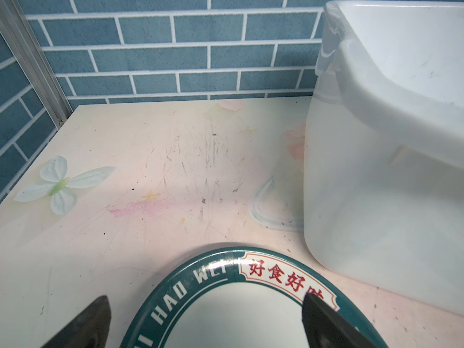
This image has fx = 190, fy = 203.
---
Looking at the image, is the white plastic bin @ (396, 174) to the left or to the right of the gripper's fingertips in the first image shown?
right

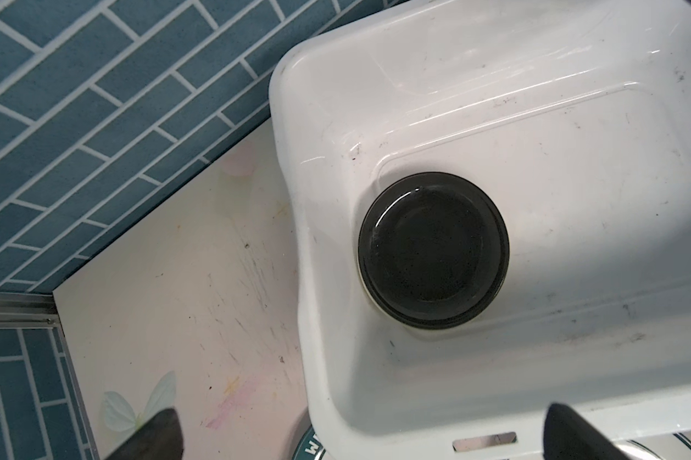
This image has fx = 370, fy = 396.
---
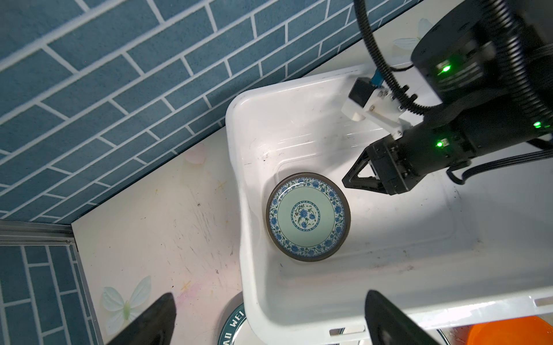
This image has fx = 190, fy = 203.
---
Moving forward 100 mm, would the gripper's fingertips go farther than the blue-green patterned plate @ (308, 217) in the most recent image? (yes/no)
no

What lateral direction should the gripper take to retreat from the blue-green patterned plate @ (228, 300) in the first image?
left

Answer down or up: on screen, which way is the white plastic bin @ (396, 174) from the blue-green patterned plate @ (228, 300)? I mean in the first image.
up

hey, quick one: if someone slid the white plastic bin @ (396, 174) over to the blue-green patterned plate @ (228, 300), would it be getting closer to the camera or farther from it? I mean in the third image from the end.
farther

